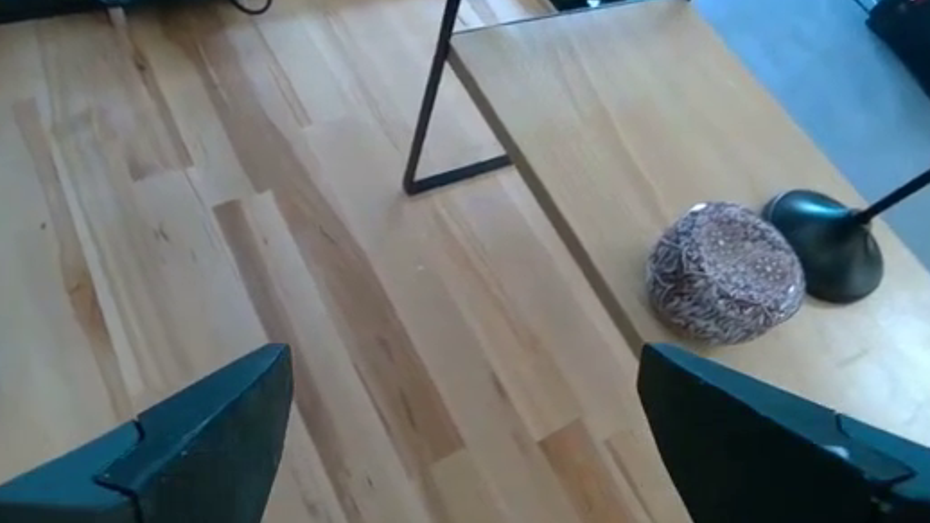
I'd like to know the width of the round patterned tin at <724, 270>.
approx. 65mm

